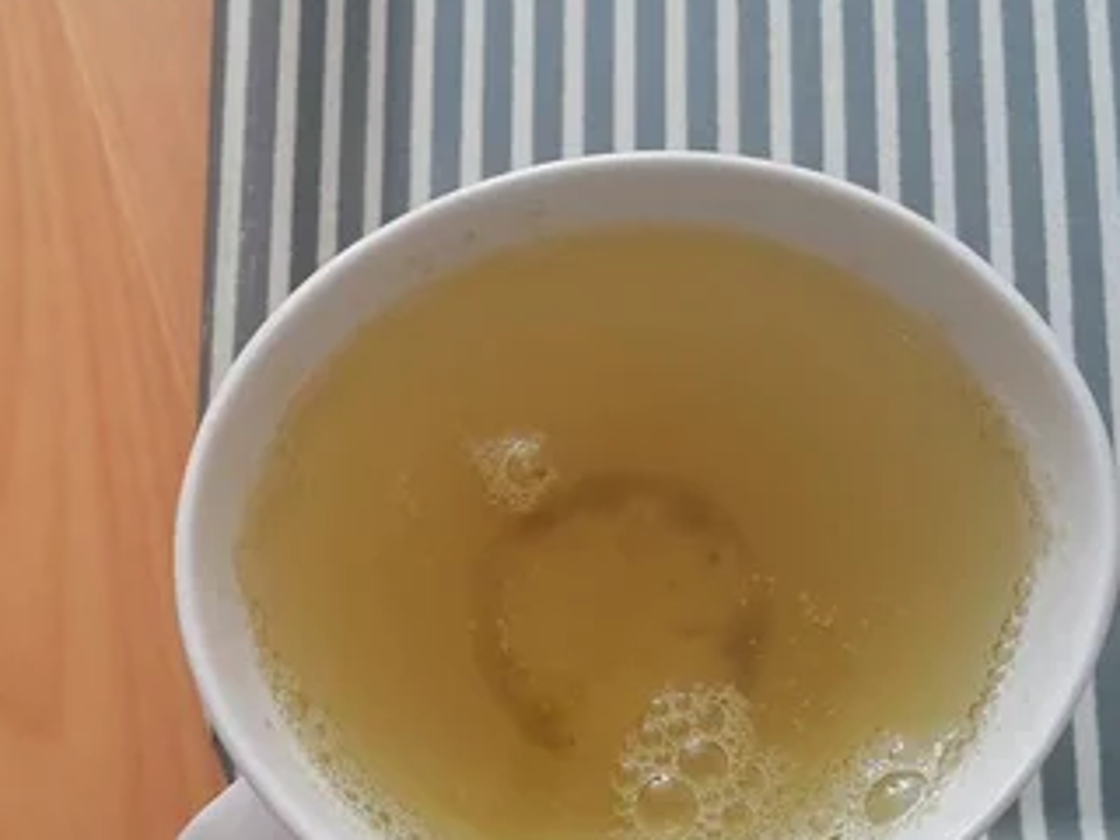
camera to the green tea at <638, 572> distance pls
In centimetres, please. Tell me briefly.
It's roughly 38.5cm from the lens.
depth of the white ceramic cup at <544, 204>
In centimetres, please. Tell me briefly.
It's roughly 36.0cm from the lens.
